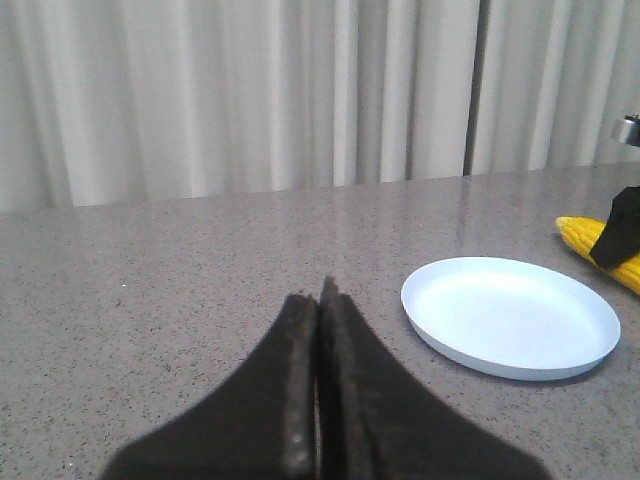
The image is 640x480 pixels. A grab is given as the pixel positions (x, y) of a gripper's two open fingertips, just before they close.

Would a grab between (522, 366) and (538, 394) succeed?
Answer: Yes

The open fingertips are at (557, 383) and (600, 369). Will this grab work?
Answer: No

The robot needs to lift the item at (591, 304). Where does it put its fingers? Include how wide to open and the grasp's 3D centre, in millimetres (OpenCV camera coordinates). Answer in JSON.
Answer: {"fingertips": [[536, 363], [568, 398]], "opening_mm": 40, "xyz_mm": [174, 122, 373]}

